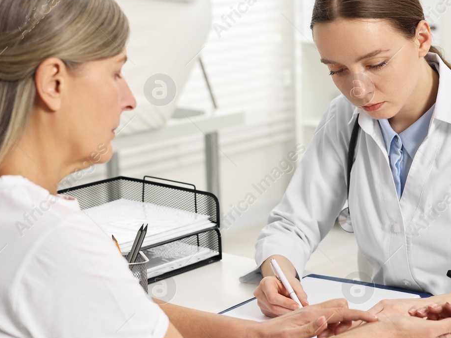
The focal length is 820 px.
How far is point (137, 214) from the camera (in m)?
1.709
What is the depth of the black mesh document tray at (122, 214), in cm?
185.4
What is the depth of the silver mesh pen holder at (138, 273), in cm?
145.5
